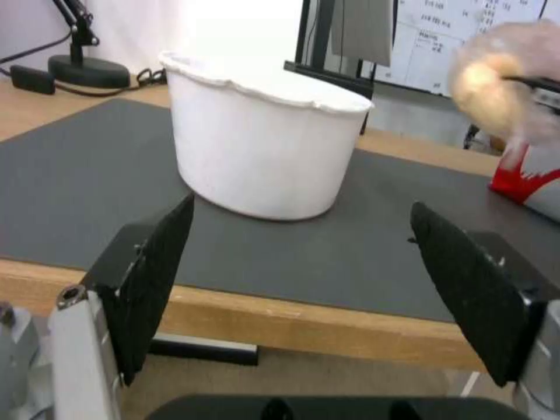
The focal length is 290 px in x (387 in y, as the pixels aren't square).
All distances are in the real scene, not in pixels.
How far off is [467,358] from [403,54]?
2.88m

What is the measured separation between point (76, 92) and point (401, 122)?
3042 mm

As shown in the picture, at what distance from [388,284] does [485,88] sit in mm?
188

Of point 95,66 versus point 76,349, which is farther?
point 95,66

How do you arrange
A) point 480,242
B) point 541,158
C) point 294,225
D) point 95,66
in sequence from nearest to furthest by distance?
point 480,242 → point 294,225 → point 541,158 → point 95,66

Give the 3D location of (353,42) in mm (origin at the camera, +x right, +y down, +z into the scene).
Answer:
(472, -806, 1820)

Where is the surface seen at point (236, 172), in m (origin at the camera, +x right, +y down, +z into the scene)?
(-0.039, -0.025, 0.257)

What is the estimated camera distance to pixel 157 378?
1.05 m

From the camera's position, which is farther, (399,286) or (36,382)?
(399,286)

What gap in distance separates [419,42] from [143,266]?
3.10m

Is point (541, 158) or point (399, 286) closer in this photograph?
point (399, 286)

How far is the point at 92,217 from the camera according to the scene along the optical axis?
22.9 centimetres

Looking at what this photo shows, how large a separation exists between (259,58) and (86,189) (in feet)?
1.94

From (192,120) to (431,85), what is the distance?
304.5 cm

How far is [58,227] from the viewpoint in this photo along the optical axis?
0.695 ft

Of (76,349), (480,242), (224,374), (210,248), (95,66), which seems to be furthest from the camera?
(224,374)

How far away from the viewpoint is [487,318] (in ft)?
0.27

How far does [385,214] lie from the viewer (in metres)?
0.35

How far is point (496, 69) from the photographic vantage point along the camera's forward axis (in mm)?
284

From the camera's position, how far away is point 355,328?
0.683 feet

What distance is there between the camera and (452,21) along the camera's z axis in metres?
2.55

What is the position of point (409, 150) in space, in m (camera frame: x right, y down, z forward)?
(0.306, -0.106, 0.669)

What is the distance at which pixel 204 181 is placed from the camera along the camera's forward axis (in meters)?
0.27
